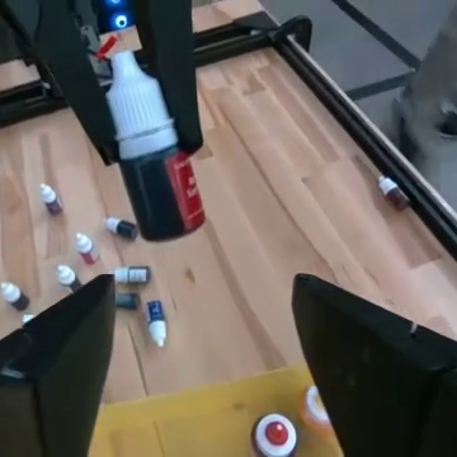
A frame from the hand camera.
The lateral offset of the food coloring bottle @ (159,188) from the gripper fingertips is 1.4 centimeters left.
